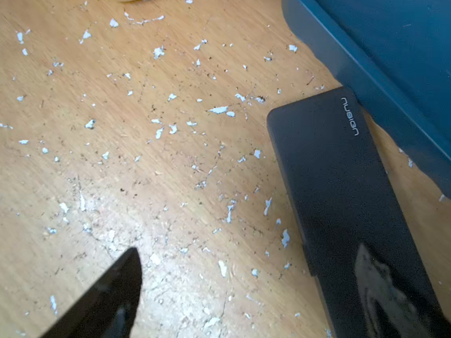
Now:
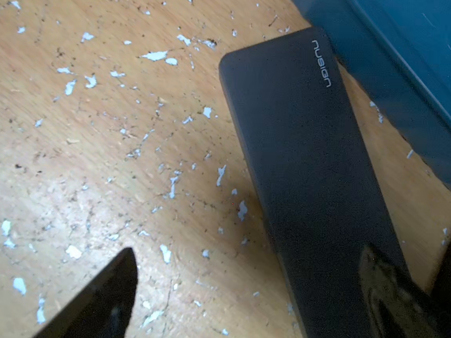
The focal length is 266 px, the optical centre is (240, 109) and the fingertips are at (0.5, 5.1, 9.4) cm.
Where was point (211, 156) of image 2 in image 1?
[260, 190]
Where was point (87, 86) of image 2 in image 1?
[170, 132]
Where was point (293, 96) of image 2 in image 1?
[326, 142]
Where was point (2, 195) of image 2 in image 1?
[110, 211]
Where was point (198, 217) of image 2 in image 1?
[249, 240]
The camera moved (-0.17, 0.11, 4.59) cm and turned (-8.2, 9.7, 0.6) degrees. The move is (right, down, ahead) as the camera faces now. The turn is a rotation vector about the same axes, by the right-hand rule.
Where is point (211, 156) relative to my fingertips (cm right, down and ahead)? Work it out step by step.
In image 1: (260, 190)
Lens distortion: small
Corrected for the turn = (260, 190) rotated by (8.2, -9.7, -0.6) degrees = (215, 150)
Shift in y = 150 - 156 = -6 px, too small to triangulate
Estimated depth ~ 16.5 cm
Right of the camera = (x - centre x) * depth / focal length = (211 - 240) * 16.5 / 266 = -1.8 cm
Down from the camera = (y - centre y) * depth / focal length = (156 - 109) * 16.5 / 266 = 2.9 cm
Offset = (right, down, depth) - fingertips = (-1.8, 2.9, 16.5) - (0.5, 5.1, 9.4) = (-2.3, -2.2, 7.1) cm
Between the fingers? no
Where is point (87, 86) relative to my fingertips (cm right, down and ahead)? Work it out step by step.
In image 1: (170, 132)
Lens distortion: small
Corrected for the turn = (170, 132) rotated by (8.2, -9.7, -0.6) degrees = (119, 95)
Shift in x = 119 - 87 = 32 px
Pixels from centre = 119 - 240 = -121 px
Depth = (focal length * move right - pixels from centre * move ahead) / shift = (266 * (-0.17) - (-121) * 4.59) / 32 = (-45.22 - (-555.39)) / 32 = 510.17 / 32 = 15.9 cm
Right of the camera = (x - centre x) * depth / focal length = (87 - 240) * 15.9 / 266 = -9.1 cm
Down from the camera = (y - centre y) * depth / focal length = (86 - 109) * 15.9 / 266 = -1.4 cm
Offset = (right, down, depth) - fingertips = (-9.1, -1.4, 15.9) - (0.5, 5.1, 9.4) = (-9.6, -6.5, 6.5) cm
Between the fingers? no
